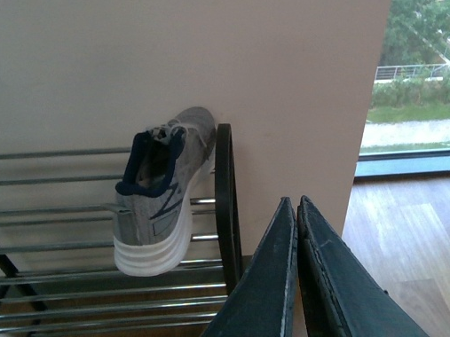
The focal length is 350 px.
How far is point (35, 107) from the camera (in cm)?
53.0
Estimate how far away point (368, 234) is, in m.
1.070
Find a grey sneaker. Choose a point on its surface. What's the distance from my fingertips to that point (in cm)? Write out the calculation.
Where the fingertips would meet: at (295, 207), depth ≈ 10.0 cm
Grey sneaker: at (171, 155), depth ≈ 41.9 cm
Ahead = object depth − fingertip depth = 41.9 − 10.0 = 31.9 cm
Right of the fingertips ≈ -12.1 cm
Down from the fingertips ≈ 1.0 cm
Straight-line distance = √(ahead² + right² + down²) = √(31.9² + (-12.1)² + 1.0²) = 34.1 cm
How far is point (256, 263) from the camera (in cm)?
7.1
